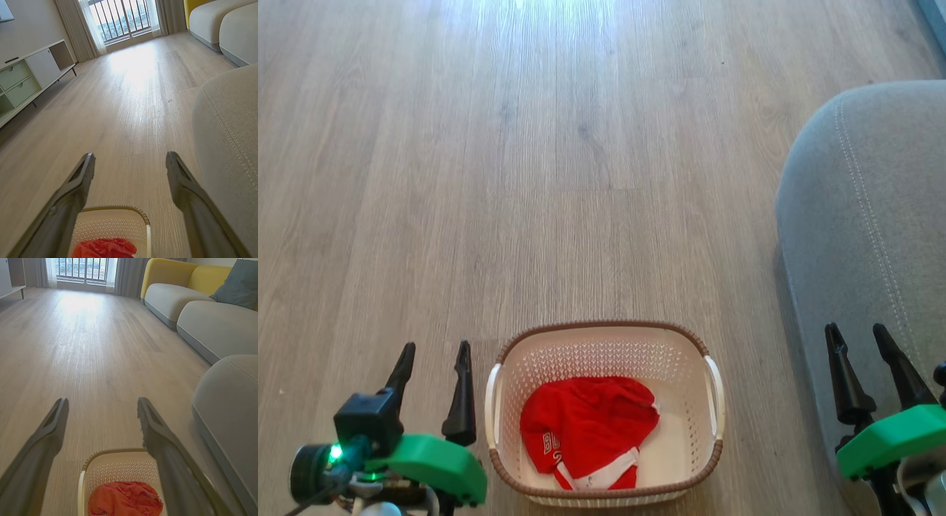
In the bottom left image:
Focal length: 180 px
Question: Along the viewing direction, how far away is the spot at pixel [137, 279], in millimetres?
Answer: 3157 mm.

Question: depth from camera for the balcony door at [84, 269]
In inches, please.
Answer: 119.4 in.

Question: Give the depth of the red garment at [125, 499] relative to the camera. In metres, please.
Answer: 0.460 m.

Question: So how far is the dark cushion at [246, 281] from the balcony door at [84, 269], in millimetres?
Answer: 2652 mm.

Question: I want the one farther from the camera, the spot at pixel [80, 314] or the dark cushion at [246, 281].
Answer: The spot at pixel [80, 314].

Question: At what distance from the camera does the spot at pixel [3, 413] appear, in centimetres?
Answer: 66.1 cm.

